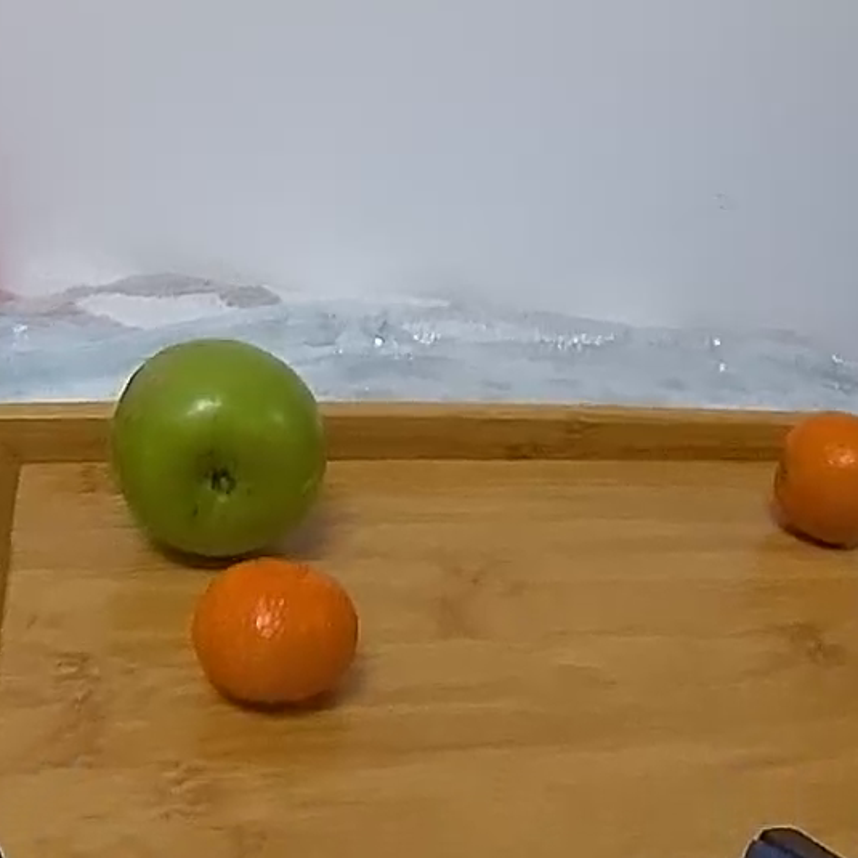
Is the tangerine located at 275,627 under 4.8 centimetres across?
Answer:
Yep
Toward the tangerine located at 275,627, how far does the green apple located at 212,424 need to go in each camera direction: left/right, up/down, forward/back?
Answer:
Right 2.0 centimetres, then down 4.9 centimetres, then back 4.5 centimetres
